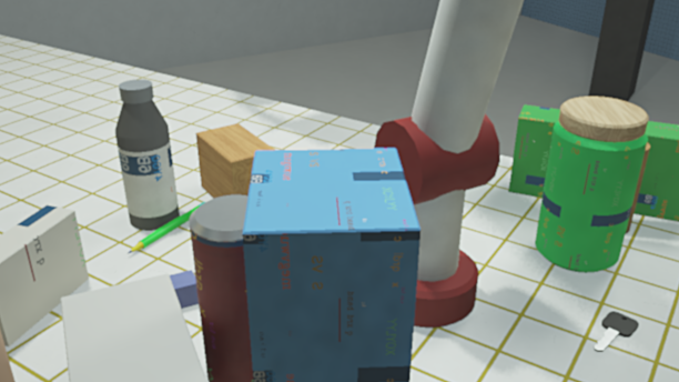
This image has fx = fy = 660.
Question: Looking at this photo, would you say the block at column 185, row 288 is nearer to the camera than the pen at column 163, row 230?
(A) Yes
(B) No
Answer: (A) Yes

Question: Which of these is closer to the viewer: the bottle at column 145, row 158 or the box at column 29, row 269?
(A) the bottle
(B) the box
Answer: (B) the box

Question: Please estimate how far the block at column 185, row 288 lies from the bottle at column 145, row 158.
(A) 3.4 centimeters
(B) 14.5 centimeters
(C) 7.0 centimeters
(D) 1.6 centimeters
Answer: (B) 14.5 centimeters

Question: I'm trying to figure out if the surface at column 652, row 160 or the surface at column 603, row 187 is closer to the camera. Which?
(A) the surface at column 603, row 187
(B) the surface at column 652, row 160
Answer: (A) the surface at column 603, row 187

